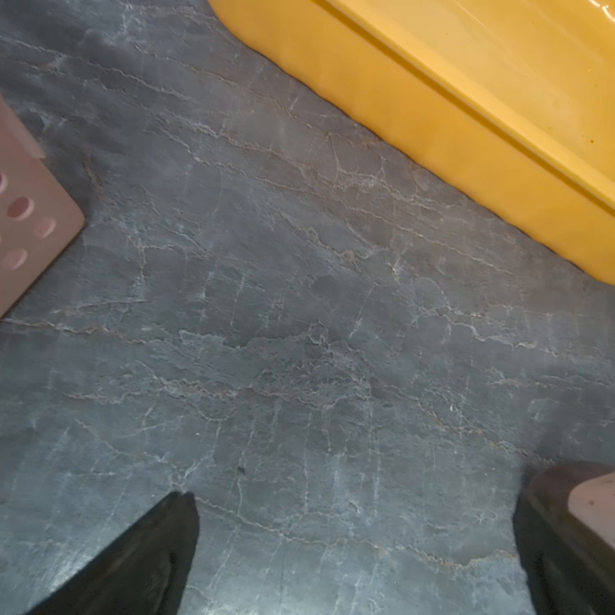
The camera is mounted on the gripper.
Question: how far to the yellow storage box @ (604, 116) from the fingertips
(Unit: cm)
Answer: 31.9 cm.

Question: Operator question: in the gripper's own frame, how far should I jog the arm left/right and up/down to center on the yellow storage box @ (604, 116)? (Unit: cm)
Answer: Right 19.3 cm, then up 9.3 cm.

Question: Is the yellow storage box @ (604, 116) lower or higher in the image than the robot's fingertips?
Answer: Higher.

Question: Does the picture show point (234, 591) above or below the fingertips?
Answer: Below.

